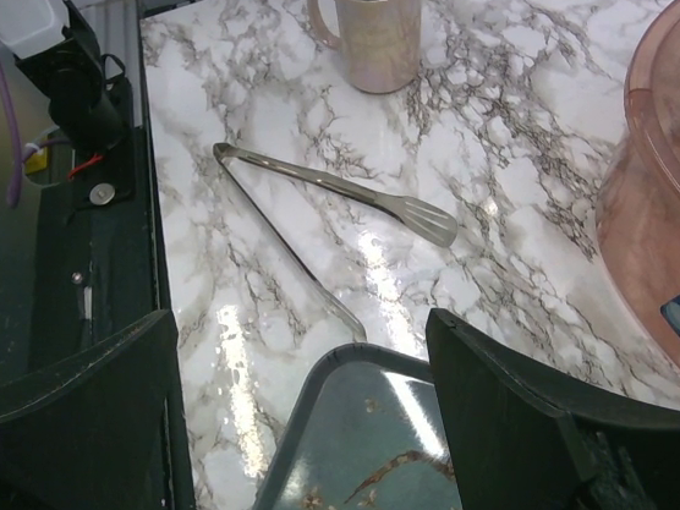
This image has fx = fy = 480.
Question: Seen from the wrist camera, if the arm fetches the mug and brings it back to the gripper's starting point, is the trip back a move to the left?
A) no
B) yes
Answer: B

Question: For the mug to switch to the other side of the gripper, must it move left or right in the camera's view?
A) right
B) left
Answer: B

